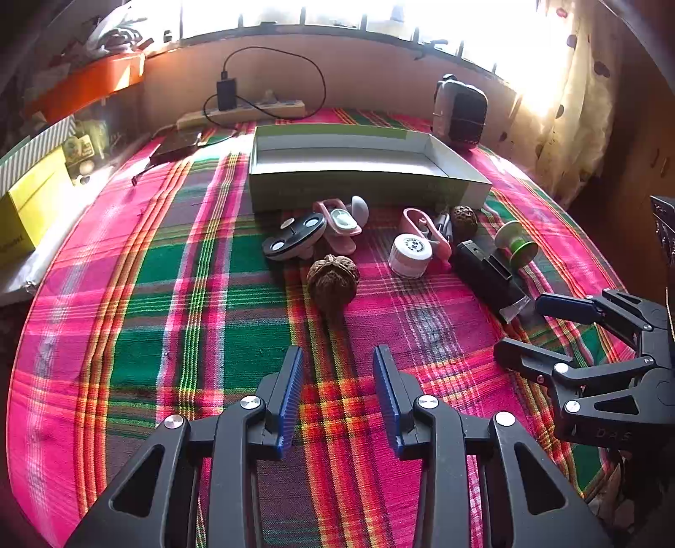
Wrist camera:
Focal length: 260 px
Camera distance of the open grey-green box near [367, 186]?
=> Around 20.4 cm.
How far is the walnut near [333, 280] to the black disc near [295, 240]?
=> Around 4.6 cm.
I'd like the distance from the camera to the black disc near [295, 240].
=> Around 15.5 cm.
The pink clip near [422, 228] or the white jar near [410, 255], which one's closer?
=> The white jar.
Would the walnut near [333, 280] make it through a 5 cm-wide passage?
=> Yep.
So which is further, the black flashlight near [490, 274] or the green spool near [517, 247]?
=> The green spool.
